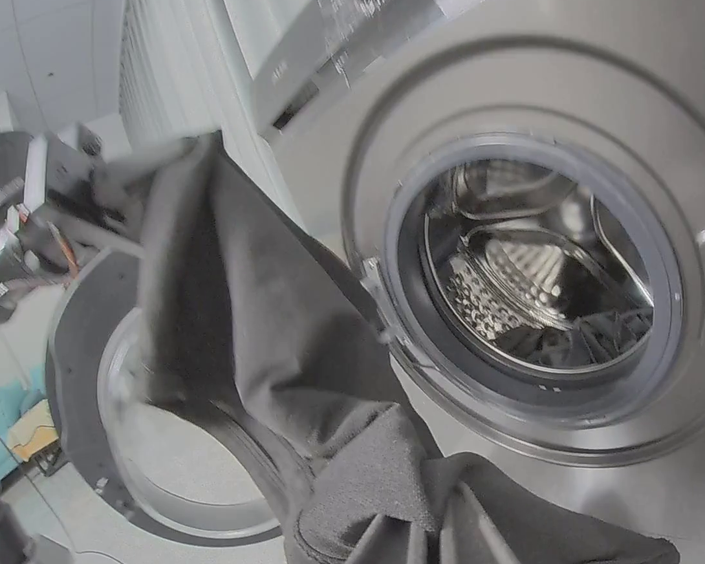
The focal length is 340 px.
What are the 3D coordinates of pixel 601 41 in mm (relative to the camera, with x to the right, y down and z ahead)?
(145, -154, 145)

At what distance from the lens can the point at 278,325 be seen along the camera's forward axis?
161 mm

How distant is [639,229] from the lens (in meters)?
0.178

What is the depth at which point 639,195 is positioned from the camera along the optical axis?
17.3cm

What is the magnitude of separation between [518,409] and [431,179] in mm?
290

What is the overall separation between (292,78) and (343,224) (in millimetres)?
189

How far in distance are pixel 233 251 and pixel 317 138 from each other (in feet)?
0.893

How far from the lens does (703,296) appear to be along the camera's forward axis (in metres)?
0.159

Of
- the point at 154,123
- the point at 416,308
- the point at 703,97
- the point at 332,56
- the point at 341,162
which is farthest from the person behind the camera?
the point at 154,123

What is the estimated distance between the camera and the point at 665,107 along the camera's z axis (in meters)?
0.136

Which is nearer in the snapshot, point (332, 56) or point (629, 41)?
point (629, 41)

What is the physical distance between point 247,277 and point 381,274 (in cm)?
28.9

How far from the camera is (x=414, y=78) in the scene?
0.879 feet

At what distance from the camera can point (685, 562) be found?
21.9cm

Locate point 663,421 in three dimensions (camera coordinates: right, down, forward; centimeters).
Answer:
(28.2, 13.0, 21.1)

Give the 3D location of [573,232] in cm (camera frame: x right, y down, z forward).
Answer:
(35.4, -8.6, 46.8)

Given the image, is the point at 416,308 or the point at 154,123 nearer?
the point at 416,308

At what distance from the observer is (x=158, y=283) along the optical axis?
162mm

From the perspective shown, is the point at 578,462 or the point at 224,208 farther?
the point at 578,462

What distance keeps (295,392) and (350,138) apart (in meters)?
0.294

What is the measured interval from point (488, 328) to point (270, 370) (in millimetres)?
509

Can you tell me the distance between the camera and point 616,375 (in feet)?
0.943

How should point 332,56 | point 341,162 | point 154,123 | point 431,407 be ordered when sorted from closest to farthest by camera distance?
point 332,56 → point 341,162 → point 431,407 → point 154,123
